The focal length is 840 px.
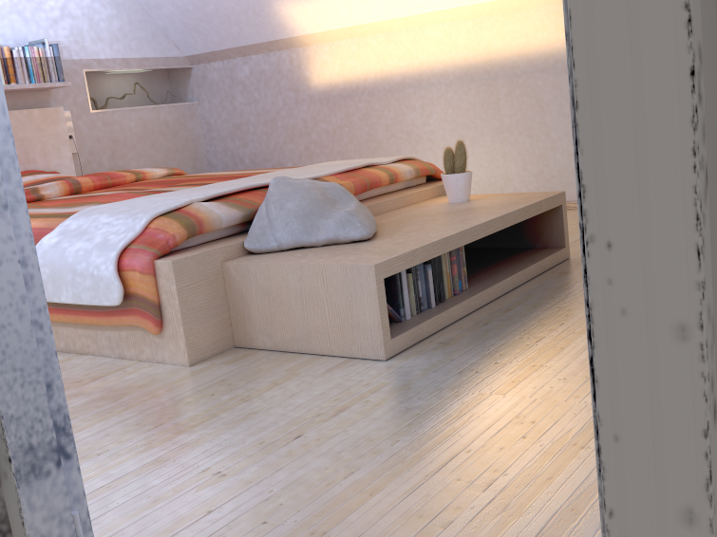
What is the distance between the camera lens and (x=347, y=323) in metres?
2.65

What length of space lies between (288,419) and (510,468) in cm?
68

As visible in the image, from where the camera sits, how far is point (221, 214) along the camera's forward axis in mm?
3041

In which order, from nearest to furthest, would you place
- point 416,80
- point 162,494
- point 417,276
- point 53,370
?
point 53,370 < point 162,494 < point 417,276 < point 416,80

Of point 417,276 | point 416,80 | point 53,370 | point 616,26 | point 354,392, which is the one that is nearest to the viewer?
point 616,26

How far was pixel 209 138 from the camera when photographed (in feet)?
22.6

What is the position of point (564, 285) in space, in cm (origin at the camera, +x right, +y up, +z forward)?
(81, -7, 327)

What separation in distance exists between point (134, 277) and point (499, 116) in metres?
3.17

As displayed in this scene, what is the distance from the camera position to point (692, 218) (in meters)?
0.46

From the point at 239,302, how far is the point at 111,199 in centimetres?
117

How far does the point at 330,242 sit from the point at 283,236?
164 millimetres

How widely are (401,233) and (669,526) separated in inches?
101

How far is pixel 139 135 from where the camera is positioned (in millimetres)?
6404

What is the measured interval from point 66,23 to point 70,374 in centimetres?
376

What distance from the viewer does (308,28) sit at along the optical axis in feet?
19.5

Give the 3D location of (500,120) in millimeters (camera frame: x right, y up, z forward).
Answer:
(909, 948, 5328)

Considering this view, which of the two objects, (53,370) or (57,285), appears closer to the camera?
(53,370)

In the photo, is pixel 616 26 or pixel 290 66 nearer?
pixel 616 26

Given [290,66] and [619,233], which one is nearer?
[619,233]

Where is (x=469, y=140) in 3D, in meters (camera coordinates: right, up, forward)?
(0.73, 0.84, 5.49)

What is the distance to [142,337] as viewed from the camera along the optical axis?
2921 mm

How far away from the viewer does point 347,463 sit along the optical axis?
1.89m

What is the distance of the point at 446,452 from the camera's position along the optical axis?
188 cm
